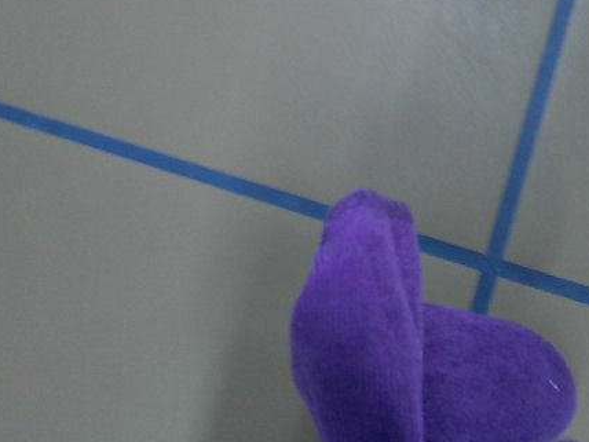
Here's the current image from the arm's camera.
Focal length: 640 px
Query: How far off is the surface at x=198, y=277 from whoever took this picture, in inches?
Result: 15.1 inches
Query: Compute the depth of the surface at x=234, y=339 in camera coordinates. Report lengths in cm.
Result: 37.6 centimeters
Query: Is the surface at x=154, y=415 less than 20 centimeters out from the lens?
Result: No
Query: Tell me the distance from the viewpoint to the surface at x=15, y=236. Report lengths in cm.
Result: 40.4 centimeters
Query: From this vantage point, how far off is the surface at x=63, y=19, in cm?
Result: 41.2 centimeters
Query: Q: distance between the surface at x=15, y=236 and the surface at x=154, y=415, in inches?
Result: 5.4 inches
